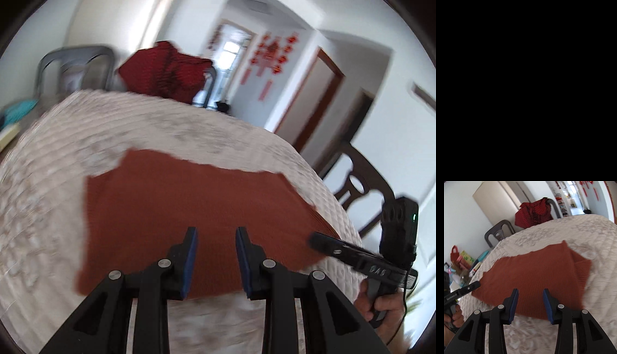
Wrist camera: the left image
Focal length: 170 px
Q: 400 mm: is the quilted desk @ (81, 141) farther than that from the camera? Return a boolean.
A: False
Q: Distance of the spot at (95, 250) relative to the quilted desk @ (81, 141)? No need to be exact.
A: Roughly 18 cm.
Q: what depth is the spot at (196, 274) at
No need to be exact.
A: Roughly 13 cm.
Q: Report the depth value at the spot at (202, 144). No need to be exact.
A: Roughly 32 cm.
